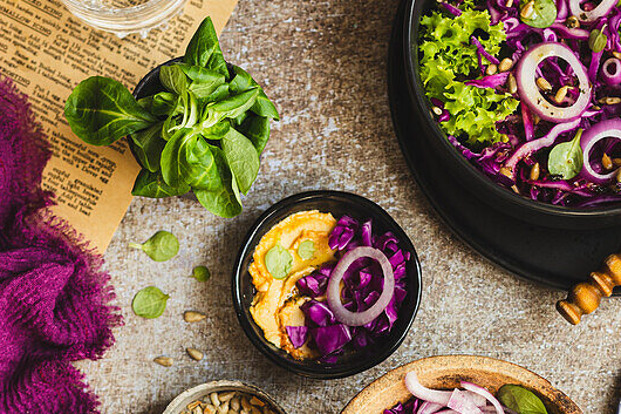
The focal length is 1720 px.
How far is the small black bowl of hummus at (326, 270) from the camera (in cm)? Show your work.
Endpoints: (324, 189), (324, 379)
Physical span ~ 10.0 cm
Apparent span = 379 - 189 = 190 px
Depth = focal length * physical span / apparent span = 1720 * 10.0 / 190 = 90.5 cm
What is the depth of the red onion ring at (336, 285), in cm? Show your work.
Endpoints: (360, 246), (360, 326)
Physical span ~ 4.2 cm
Apparent span = 326 - 246 = 80 px
Depth = focal length * physical span / apparent span = 1720 * 4.2 / 80 = 90.3 cm
